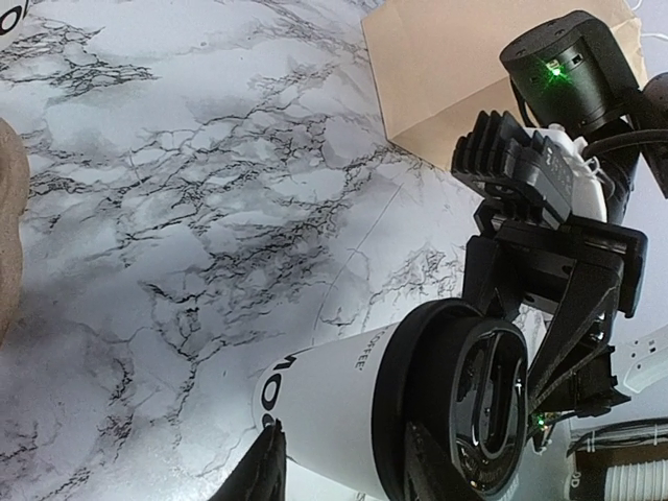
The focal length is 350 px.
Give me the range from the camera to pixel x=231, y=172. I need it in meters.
Close to 0.209 meters.

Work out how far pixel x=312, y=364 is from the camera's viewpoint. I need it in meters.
0.149 meters, roughly.

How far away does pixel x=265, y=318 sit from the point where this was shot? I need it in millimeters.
Maybe 199 millimeters.

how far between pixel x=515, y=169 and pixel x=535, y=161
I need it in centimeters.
0.8 centimeters

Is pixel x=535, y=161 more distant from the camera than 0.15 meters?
nope

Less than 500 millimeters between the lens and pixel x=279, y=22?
yep

